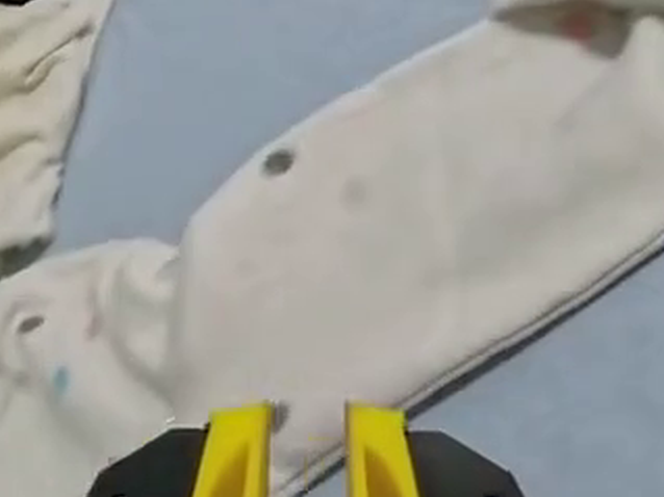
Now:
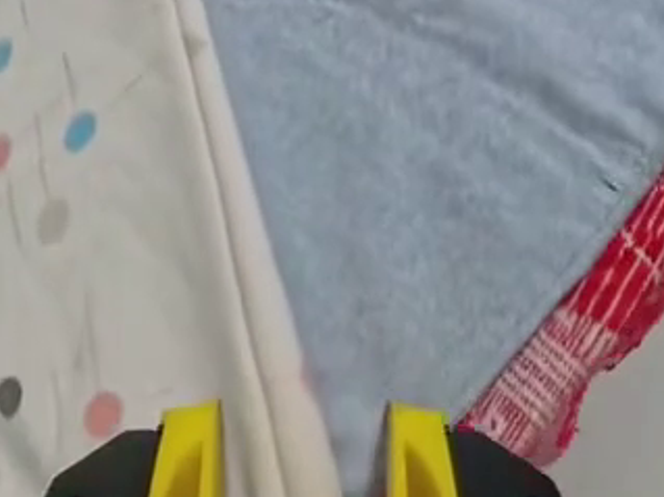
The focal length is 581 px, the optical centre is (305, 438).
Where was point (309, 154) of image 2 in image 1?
out of view
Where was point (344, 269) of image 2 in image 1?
out of view
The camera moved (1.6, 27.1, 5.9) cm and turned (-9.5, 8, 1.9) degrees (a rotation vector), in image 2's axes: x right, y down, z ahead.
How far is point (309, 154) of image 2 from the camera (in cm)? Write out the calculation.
Same point in image 1: out of view, so can't triangulate
Estimated depth ≈ 21.3 cm
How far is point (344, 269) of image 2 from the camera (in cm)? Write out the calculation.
Same point in image 1: out of view, so can't triangulate
Estimated depth ≈ 20.9 cm
